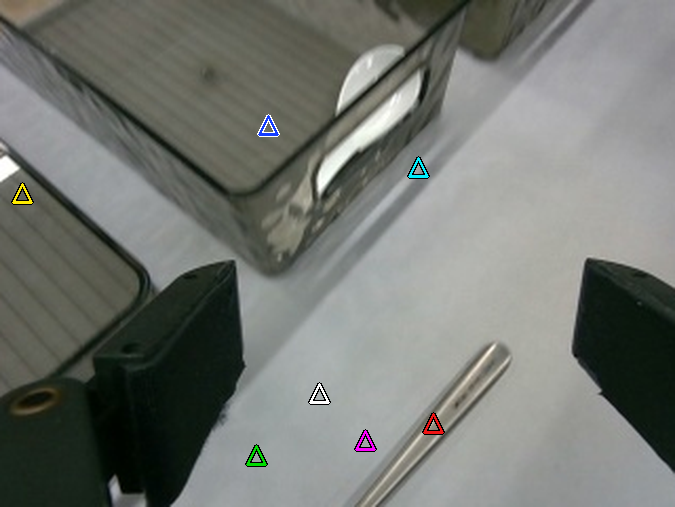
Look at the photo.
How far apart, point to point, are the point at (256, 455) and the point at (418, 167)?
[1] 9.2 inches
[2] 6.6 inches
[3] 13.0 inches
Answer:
2
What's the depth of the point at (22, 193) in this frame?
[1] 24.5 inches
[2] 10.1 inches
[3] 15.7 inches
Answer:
2
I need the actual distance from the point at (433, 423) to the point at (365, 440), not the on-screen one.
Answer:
1.2 inches
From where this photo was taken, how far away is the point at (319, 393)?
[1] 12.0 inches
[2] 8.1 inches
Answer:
2
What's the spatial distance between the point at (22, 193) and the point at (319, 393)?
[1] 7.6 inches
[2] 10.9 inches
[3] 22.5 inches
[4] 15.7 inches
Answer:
1
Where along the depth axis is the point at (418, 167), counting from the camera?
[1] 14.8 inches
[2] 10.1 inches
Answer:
2
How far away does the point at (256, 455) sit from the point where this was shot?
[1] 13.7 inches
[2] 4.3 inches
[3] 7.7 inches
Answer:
3
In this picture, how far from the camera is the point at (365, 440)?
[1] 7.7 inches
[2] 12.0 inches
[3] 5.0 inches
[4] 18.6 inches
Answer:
1
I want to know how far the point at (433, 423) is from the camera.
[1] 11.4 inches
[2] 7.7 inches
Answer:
2
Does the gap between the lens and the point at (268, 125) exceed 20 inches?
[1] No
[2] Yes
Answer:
1
